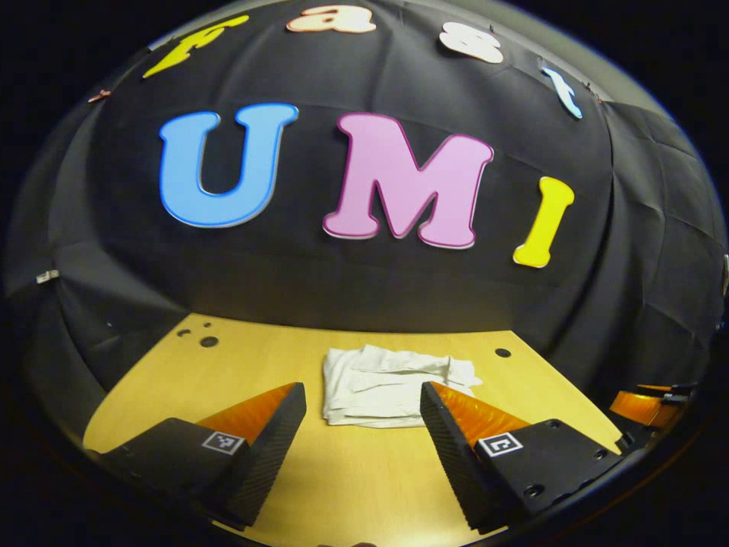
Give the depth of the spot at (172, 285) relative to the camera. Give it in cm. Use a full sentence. The distance from the camera to the spot at (172, 285) is 52.9 centimetres.
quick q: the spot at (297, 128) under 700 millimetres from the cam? Yep.
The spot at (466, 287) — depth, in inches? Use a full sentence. The spot at (466, 287) is at a depth of 23.8 inches.
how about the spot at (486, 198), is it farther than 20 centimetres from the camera Yep.
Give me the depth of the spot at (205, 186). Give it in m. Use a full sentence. Along the camera's viewing axis, the spot at (205, 186) is 0.396 metres out.
